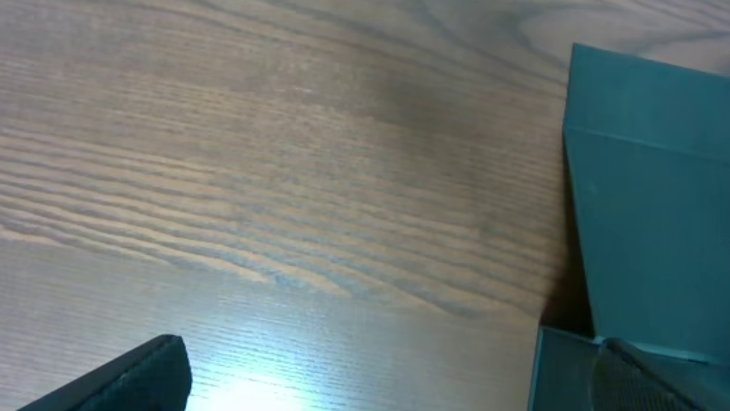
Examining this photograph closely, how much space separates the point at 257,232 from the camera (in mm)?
345

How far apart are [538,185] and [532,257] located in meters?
0.059

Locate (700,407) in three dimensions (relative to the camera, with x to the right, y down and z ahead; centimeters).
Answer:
(5.0, 3.0, 6.2)

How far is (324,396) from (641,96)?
1.184 feet

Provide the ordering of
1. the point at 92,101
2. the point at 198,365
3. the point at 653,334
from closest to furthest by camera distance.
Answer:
the point at 653,334, the point at 198,365, the point at 92,101

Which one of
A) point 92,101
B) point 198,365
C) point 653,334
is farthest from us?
point 92,101

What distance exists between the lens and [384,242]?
347 millimetres

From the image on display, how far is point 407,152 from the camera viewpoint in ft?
1.169

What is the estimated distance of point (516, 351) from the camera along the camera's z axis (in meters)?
0.339

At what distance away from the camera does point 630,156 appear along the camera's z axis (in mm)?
356

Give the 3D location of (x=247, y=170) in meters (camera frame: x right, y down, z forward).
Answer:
(-0.092, -0.028, 0.351)

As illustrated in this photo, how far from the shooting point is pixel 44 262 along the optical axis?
1.107ft

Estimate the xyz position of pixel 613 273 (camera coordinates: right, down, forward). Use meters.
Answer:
(0.167, 0.046, 0.287)

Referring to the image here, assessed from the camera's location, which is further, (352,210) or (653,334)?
(352,210)

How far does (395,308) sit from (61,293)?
248 millimetres

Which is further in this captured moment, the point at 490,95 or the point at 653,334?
the point at 490,95

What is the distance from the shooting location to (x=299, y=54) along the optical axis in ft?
1.195

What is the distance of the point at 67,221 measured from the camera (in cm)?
34.2

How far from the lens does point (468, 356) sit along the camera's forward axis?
33.8 cm

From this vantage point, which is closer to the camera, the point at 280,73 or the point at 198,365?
the point at 198,365

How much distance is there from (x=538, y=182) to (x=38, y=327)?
15.62 inches

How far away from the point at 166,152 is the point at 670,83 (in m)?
0.429

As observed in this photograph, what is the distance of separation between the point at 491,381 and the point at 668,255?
15.8 centimetres
